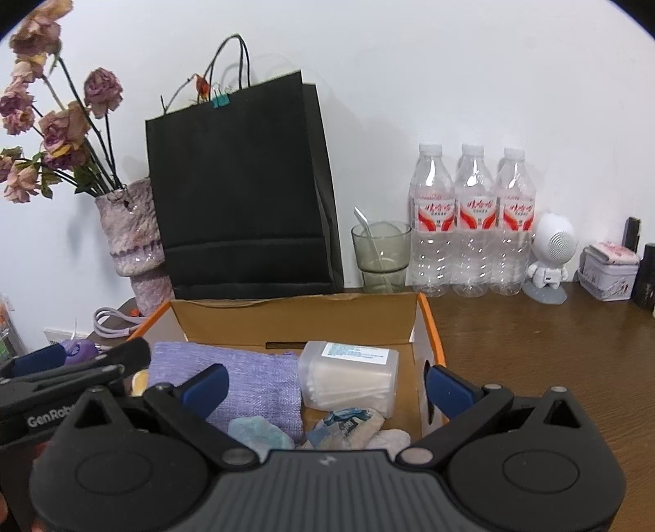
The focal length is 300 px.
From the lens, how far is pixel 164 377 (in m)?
0.226

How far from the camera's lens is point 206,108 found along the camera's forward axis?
0.316 meters

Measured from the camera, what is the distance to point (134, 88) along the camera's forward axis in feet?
1.244

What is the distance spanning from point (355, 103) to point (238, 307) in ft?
1.057

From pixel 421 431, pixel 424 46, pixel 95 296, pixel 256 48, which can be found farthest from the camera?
pixel 95 296

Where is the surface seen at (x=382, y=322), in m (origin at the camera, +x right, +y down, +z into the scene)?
(0.061, 0.032, 0.340)

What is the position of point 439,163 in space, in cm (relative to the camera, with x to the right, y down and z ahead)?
(14.8, -17.5, 36.1)

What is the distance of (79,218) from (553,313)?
98.4 cm

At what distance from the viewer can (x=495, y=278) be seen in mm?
419

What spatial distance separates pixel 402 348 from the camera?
34.2 centimetres

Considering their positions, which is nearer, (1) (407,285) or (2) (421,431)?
(2) (421,431)

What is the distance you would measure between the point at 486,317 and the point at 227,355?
33.2cm

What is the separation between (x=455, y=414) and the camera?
0.328 feet

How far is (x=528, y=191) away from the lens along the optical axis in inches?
13.28

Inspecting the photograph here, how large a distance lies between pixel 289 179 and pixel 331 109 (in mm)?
151

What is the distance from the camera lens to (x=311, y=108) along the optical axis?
31.4 cm

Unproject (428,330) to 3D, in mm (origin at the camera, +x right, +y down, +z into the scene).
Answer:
(90, 32, 264)

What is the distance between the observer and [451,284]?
17.30 inches

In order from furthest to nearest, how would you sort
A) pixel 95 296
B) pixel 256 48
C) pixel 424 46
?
1. pixel 95 296
2. pixel 256 48
3. pixel 424 46

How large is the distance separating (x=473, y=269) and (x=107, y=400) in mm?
452

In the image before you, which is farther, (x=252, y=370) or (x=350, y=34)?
(x=350, y=34)

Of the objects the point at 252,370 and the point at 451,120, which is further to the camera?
the point at 451,120

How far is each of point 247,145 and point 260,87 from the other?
0.073m
